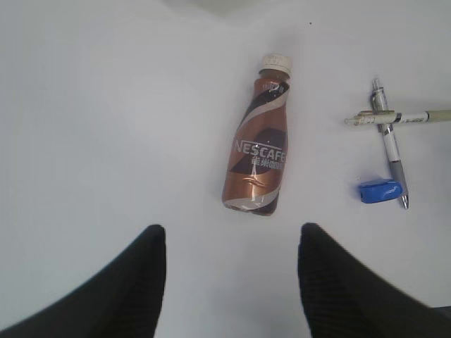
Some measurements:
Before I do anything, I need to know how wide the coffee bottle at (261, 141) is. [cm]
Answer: 5.1 cm
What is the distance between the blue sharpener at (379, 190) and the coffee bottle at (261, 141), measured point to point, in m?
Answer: 0.135 m
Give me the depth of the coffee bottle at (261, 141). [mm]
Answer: 338 mm
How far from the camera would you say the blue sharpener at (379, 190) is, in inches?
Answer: 14.1 in
